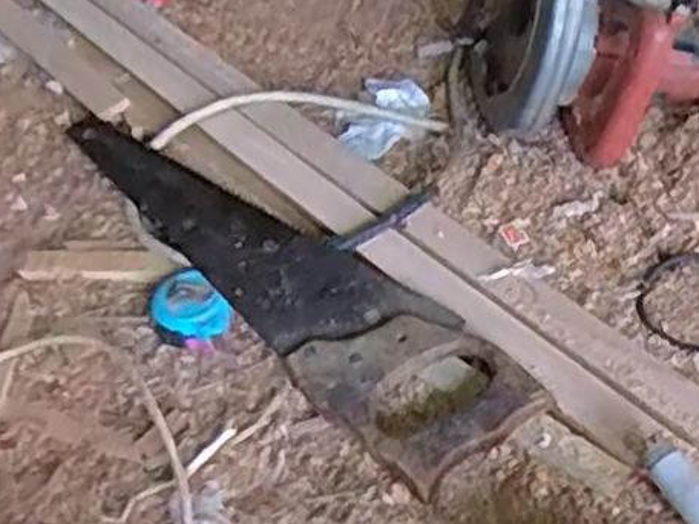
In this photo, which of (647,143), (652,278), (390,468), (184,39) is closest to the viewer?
(390,468)

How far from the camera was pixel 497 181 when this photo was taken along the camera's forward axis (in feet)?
2.70

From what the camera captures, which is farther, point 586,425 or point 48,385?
point 48,385

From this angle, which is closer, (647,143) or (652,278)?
(652,278)

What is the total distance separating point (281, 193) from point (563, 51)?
29.3 centimetres

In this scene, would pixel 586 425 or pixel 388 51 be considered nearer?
pixel 586 425

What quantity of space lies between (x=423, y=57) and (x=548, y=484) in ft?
1.84

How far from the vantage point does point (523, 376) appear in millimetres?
633

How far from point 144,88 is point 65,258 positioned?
0.837ft

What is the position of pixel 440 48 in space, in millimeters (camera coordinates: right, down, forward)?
(104, -242, 1020)

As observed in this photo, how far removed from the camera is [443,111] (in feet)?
3.04

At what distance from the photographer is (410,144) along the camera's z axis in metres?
0.91

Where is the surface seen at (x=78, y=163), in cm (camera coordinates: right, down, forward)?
(-26.2, -9.8, 92.4)

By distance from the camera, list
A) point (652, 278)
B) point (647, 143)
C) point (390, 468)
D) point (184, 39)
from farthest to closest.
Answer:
point (184, 39), point (647, 143), point (652, 278), point (390, 468)

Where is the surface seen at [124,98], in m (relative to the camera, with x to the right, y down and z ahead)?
(-0.233, -0.172, 0.981)

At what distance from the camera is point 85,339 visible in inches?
29.84

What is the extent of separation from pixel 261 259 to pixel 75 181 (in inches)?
9.82

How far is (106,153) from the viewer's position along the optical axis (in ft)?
3.01

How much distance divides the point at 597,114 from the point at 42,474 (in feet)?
1.81

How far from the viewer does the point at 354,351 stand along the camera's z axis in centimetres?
67.7

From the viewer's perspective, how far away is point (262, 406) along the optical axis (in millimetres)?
693

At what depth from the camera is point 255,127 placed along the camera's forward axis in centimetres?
90.1

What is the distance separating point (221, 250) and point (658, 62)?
40.2 cm
